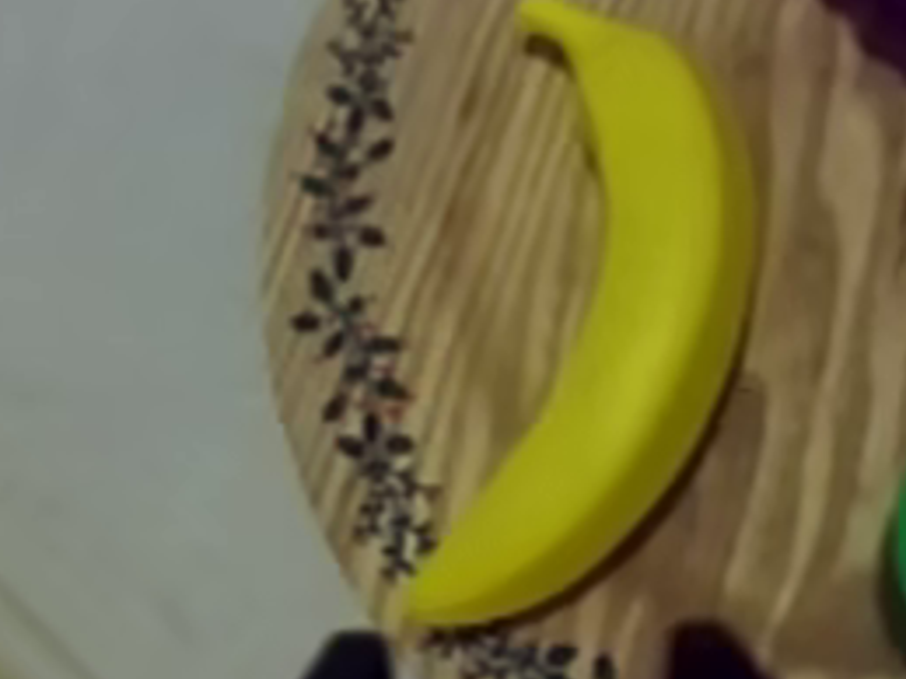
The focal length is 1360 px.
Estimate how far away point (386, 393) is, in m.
0.34
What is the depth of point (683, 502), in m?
0.32
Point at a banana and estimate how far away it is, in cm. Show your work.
Position in the image: (620, 313)
Edge pixels: (544, 607), (658, 38)
Span in the image = √((658 − 544)² + (607 − 38)²) = 580 px
Physical span ≈ 13.6 cm
Depth = focal length × physical span ÷ span in the image = 1360 × 13.6 ÷ 580 = 31.9 cm
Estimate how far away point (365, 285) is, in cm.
34.7
